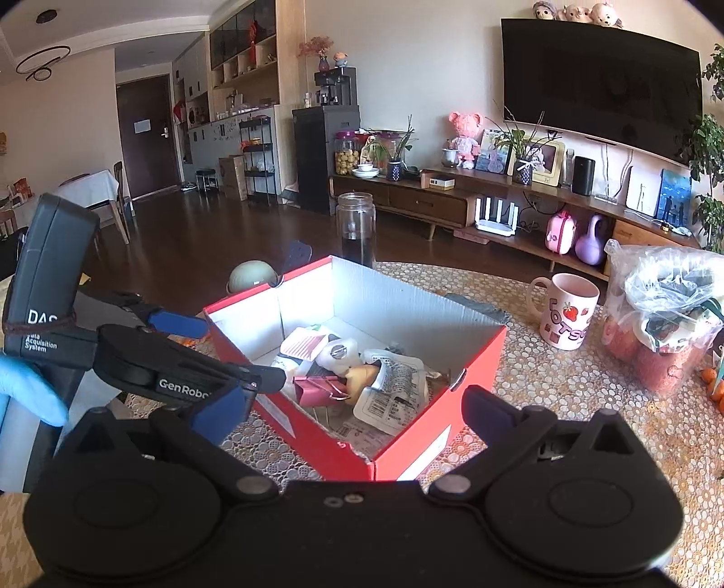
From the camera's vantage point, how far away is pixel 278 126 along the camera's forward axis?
2.645 metres

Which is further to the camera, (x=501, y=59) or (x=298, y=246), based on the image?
(x=501, y=59)

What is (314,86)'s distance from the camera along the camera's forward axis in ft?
7.998

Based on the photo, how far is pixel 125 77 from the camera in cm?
330.6

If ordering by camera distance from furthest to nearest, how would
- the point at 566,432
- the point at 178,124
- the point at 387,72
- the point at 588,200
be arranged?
the point at 178,124 > the point at 387,72 > the point at 588,200 > the point at 566,432

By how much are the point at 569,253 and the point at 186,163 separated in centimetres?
513.8

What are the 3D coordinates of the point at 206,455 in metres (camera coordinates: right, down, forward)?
(-0.032, 0.032, 0.063)

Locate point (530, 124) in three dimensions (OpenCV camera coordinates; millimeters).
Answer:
(992, -1048, 1511)

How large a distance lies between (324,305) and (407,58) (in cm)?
225.6

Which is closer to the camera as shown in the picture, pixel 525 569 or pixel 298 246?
pixel 525 569

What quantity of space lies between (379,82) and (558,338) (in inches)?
95.92

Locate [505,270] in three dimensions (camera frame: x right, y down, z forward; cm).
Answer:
(82.6, -21.4, 171.9)

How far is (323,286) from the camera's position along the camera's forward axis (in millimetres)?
499

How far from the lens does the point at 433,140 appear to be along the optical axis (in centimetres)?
205.1

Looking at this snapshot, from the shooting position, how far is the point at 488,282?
0.632 m

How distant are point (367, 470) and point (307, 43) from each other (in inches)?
123.30

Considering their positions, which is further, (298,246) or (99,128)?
(99,128)

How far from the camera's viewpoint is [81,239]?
10.6 centimetres

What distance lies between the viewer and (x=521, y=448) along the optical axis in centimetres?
6.7

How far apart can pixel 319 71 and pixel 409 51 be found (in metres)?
0.874

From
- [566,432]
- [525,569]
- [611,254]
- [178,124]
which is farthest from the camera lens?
[178,124]

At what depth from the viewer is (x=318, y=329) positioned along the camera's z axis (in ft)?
1.372

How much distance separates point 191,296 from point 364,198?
1514 mm
